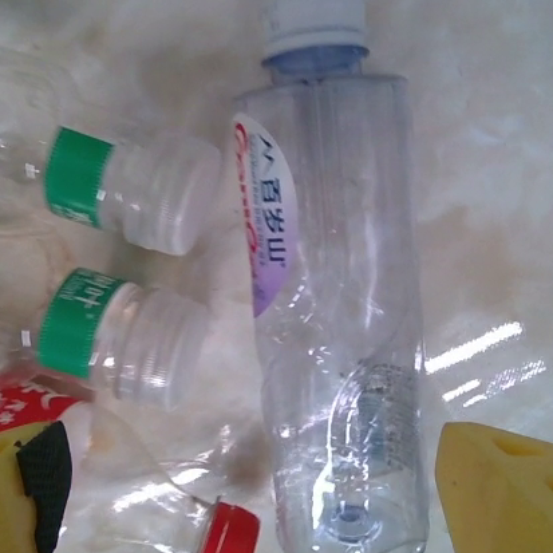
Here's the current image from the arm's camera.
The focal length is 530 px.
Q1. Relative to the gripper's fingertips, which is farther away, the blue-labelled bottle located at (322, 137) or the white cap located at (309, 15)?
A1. the white cap

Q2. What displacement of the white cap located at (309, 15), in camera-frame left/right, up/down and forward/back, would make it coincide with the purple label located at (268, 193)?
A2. left by 12 mm, then down by 51 mm, then back by 0 mm

